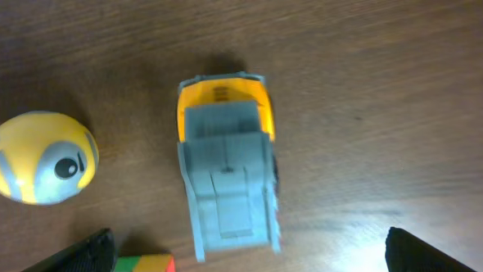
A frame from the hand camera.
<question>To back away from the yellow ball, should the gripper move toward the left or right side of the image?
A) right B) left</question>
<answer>A</answer>
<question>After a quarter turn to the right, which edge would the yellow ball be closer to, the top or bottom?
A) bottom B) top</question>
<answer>B</answer>
